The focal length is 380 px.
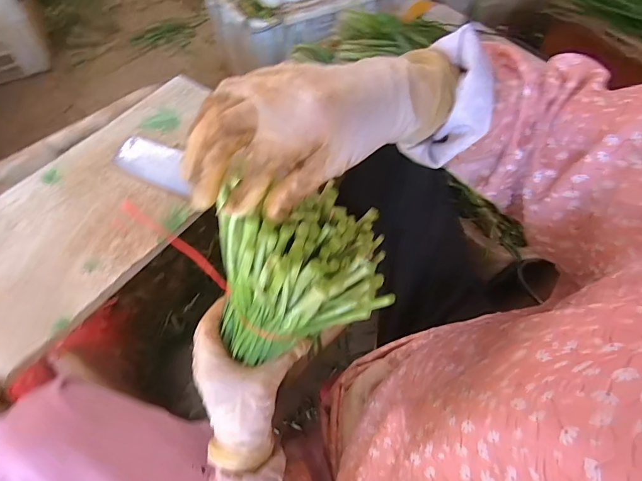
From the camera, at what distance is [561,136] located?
0.34m

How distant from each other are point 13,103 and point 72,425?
5.401ft

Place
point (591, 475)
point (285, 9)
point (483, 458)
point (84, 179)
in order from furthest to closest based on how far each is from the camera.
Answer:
point (285, 9) > point (84, 179) > point (483, 458) > point (591, 475)

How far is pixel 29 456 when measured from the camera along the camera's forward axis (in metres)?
0.31

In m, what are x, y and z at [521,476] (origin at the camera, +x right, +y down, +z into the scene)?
(0.103, 0.123, 0.208)

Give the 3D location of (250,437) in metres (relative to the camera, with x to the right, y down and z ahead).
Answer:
(-0.065, 0.178, 0.338)

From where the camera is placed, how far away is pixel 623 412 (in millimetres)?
185

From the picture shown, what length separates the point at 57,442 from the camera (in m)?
0.32

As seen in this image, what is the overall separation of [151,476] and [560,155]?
46.8 cm

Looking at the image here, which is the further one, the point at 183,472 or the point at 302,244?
the point at 183,472

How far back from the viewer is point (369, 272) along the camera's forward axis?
0.859ft

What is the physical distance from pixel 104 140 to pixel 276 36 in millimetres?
576

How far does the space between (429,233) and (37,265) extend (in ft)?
2.14

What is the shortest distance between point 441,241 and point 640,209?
0.41 m

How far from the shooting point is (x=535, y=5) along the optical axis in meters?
1.65

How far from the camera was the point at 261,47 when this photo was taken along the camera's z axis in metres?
1.05

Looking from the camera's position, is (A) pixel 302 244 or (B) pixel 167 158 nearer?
(A) pixel 302 244

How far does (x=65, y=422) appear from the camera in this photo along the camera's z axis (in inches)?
13.01

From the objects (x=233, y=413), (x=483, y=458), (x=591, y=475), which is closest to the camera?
(x=591, y=475)

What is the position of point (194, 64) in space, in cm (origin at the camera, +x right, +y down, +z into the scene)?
(-53.2, -73.8, 154.8)

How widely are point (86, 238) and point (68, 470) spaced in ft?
1.30

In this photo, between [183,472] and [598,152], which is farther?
[183,472]

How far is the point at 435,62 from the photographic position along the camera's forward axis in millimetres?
285
